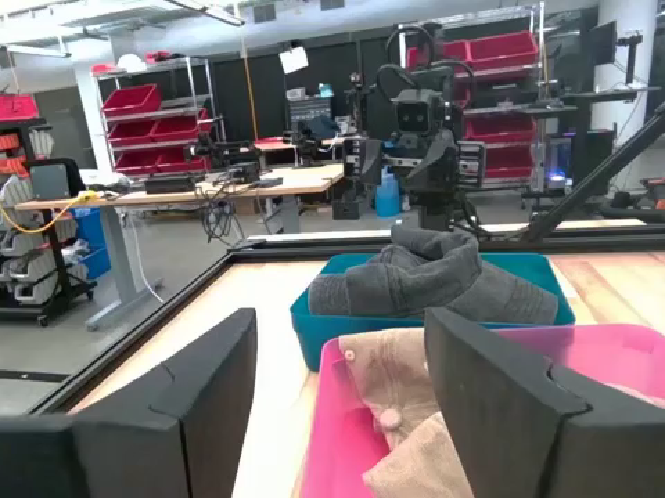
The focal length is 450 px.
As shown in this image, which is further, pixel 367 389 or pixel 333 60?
pixel 333 60

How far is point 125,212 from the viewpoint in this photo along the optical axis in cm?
336.9

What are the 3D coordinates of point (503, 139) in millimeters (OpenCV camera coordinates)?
(1637, -1059, 4429)

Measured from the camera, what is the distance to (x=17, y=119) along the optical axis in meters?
2.722

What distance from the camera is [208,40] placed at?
5.067 m

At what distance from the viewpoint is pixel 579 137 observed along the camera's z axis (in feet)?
12.204

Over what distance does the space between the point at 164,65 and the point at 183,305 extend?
5.024 meters

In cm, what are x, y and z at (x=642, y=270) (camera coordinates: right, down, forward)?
(42.7, 3.0, 64.5)

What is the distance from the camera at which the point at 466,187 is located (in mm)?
578

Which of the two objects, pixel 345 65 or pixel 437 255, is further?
pixel 345 65

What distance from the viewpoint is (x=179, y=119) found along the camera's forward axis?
492.7 centimetres

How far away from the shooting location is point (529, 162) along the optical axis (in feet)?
14.476

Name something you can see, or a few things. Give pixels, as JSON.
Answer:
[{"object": "tan cap", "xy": [412, 414]}]

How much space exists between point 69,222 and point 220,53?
2.757m

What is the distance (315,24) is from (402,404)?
527.8cm

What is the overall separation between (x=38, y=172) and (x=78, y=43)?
330.9 cm

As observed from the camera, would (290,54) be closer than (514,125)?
No

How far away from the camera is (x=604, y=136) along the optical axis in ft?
12.120
